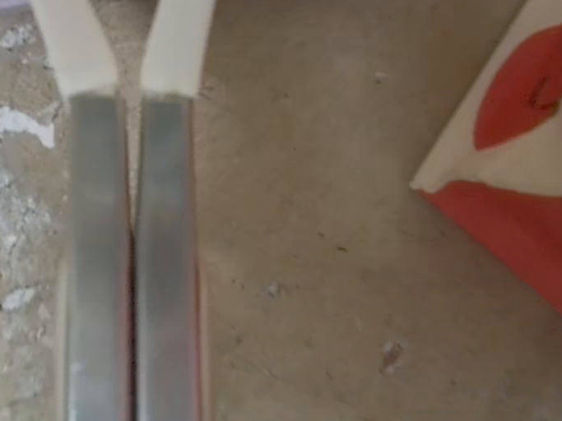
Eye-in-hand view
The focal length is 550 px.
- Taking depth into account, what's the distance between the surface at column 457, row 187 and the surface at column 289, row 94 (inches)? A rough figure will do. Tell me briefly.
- Close to 2 inches.
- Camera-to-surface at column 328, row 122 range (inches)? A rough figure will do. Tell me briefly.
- Depth: 6 inches.
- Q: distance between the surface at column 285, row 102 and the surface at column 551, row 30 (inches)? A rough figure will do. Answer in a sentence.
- They're about 3 inches apart.
